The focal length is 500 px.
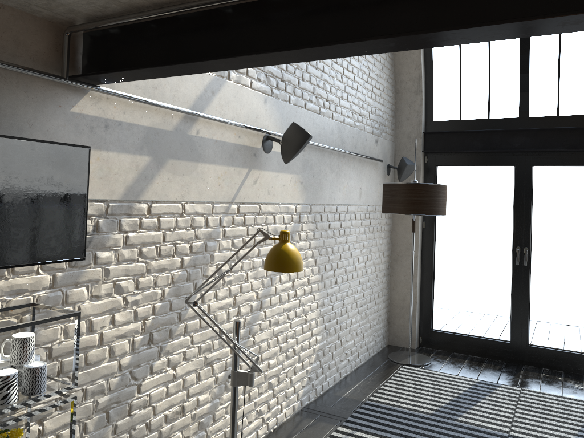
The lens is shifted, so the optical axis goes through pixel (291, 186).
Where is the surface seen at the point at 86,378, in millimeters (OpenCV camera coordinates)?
(-948, 888, 2326)

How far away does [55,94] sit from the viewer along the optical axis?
2.16m

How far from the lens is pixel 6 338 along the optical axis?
1.97 metres

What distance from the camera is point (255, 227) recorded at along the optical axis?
140 inches

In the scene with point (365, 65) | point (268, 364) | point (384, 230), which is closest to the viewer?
point (268, 364)

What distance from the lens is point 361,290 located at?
5.39 meters

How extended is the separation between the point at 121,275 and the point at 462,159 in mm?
4630

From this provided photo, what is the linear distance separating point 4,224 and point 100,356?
41.6 inches

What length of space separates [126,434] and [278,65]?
2.60 meters

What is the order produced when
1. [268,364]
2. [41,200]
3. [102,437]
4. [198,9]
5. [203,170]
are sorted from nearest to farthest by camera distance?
[41,200] < [198,9] < [102,437] < [203,170] < [268,364]

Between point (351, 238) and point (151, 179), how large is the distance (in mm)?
2848

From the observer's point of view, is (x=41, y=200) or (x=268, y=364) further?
(x=268, y=364)

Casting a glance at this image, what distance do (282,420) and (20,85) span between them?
3.11 metres

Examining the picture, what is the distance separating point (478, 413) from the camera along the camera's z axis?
4.27 meters

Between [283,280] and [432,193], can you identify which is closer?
[283,280]

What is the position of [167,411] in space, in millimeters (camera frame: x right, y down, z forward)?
(-692, 1256, 2814)

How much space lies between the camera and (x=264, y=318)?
3.70 meters

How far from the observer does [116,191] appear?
2.45m

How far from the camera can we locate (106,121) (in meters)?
2.39

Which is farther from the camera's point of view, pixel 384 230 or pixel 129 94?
pixel 384 230

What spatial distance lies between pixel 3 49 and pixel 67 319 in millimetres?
1157

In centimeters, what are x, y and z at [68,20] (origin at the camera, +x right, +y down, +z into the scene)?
(-93, -69, 211)

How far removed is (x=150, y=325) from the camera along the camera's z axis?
105 inches
